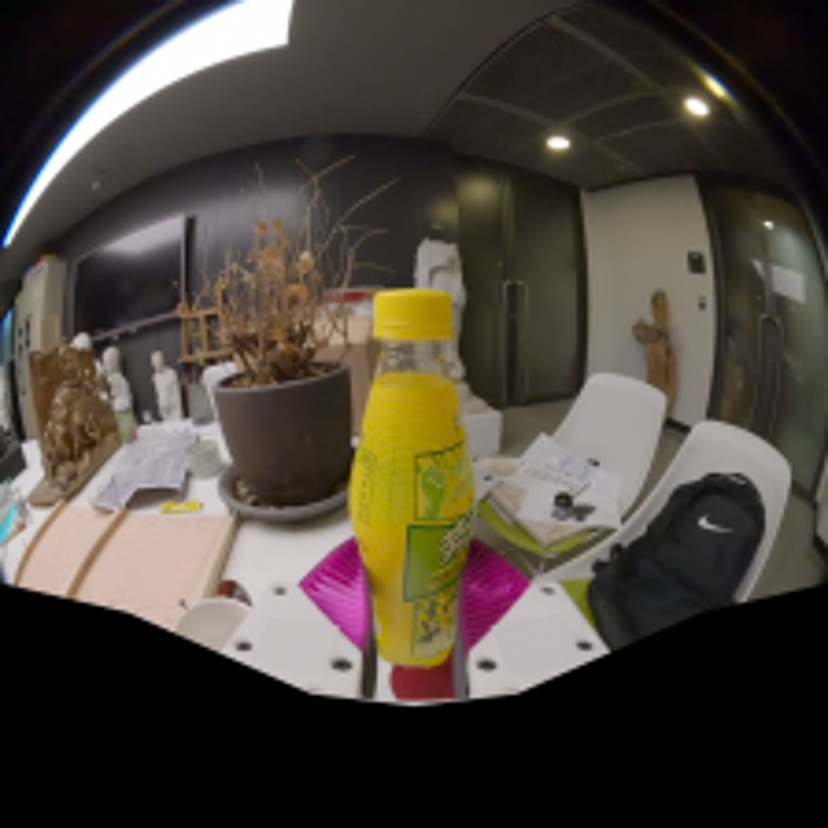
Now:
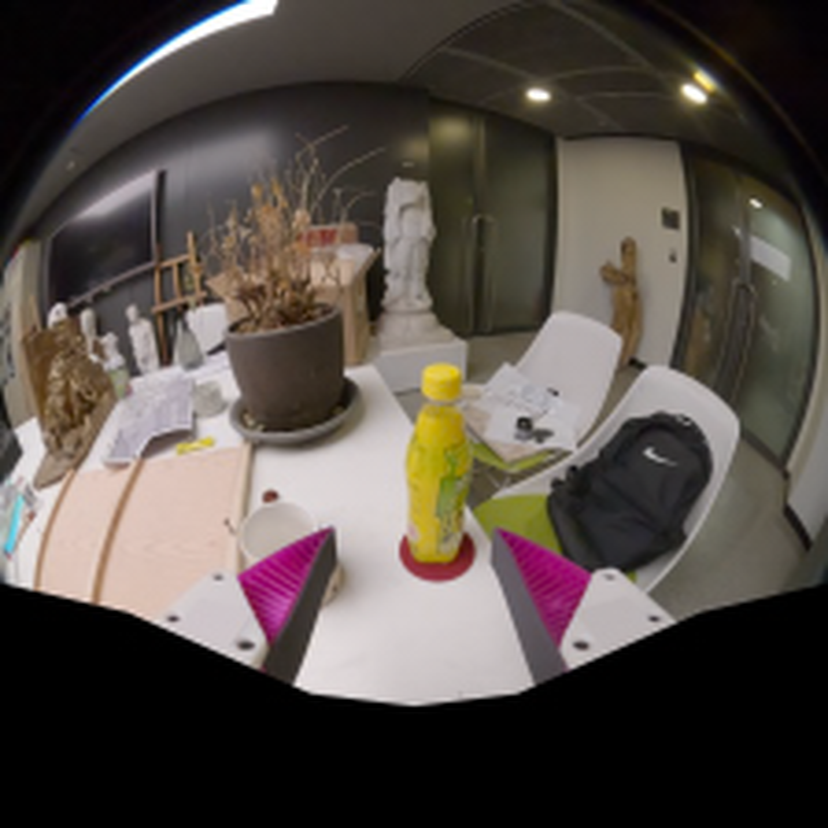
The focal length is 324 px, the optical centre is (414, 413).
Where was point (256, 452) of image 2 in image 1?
[241, 527]
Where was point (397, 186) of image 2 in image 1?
[426, 248]
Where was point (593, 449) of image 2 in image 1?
[640, 524]
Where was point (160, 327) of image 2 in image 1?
[185, 378]
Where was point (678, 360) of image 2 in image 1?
[713, 414]
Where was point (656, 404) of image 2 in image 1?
[707, 466]
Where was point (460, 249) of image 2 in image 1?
[492, 316]
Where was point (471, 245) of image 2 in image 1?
[503, 312]
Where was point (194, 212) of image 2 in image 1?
[220, 264]
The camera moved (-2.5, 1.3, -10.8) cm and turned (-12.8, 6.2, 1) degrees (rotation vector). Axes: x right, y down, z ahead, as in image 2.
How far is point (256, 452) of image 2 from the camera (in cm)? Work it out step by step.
In image 1: (241, 527)
Lens distortion: too large to triangulate
Depth by eye ≈ 52.7 cm
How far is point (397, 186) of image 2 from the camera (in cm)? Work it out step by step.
In image 1: (426, 248)
Lens distortion: too large to triangulate
Depth by eye ≈ 182.8 cm
